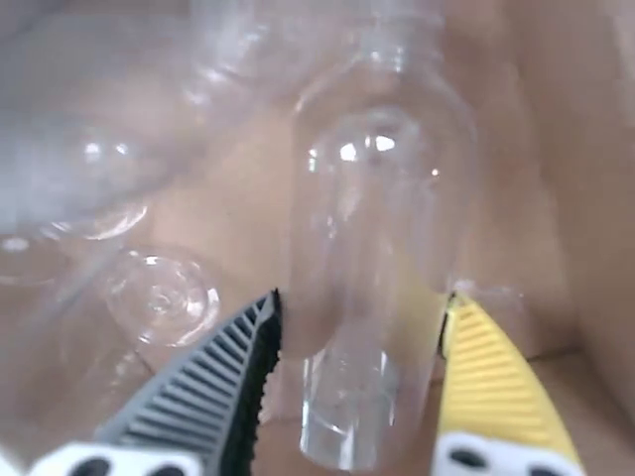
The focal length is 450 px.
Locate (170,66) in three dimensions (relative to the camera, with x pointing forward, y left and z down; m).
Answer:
(0.116, 0.038, -0.044)

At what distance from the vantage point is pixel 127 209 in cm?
13.1

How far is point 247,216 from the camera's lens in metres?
0.130

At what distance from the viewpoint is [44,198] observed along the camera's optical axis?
0.131 m

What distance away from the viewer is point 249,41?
0.113 metres

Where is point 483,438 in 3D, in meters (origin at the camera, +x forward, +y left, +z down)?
(0.083, -0.030, 0.037)

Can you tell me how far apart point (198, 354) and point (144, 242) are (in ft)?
0.158

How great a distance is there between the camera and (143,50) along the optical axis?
0.378ft

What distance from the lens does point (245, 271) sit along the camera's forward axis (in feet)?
0.446

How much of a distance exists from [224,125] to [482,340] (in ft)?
0.283

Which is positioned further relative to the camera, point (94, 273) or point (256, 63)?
point (94, 273)

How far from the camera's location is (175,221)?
132 mm

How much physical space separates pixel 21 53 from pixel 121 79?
27mm

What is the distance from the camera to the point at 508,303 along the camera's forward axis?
13.3 centimetres

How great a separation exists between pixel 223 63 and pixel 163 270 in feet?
0.208

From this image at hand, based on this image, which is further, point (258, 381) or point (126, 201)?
point (126, 201)

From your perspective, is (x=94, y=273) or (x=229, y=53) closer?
(x=229, y=53)
